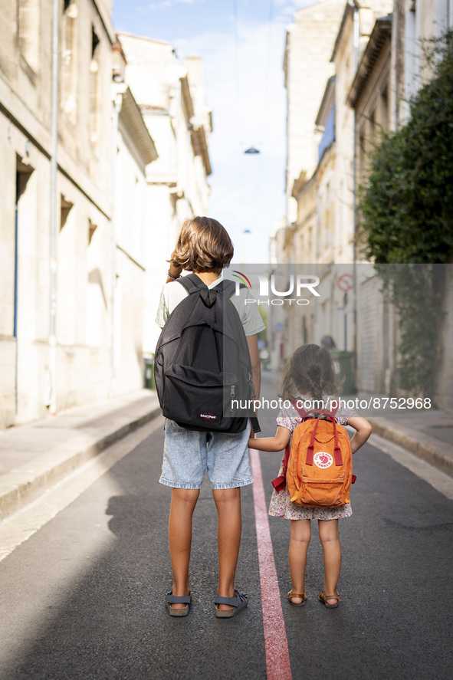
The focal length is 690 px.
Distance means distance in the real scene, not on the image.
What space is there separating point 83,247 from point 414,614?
1312cm

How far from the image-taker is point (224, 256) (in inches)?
132

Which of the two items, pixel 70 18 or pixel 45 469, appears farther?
pixel 70 18

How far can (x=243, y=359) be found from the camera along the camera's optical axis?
318cm

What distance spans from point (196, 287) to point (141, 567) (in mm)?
1847

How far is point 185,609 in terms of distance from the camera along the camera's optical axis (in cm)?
328

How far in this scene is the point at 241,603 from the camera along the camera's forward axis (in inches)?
132

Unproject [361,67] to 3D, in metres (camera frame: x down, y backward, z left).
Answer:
(-8.64, -21.75, -4.28)

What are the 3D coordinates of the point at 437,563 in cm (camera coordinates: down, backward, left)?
(136, -416, -128)

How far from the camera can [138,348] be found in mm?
23672

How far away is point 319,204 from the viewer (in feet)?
113

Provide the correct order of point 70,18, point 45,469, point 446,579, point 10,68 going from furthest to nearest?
point 70,18 > point 10,68 > point 45,469 > point 446,579

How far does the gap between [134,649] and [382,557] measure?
76.8 inches

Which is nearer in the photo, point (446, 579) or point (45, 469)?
point (446, 579)

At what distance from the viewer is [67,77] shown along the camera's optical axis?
564 inches

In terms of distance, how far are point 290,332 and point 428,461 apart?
39.2 meters

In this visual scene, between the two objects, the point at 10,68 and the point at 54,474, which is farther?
the point at 10,68

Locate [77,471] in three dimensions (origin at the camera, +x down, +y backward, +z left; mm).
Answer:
(1409, -7320, 1589)

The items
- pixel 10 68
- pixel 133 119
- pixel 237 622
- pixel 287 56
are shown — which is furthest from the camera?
pixel 287 56

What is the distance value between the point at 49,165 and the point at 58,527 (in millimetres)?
8732

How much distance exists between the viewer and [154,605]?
3.44m

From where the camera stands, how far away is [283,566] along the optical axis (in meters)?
4.11

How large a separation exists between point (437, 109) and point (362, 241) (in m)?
3.67
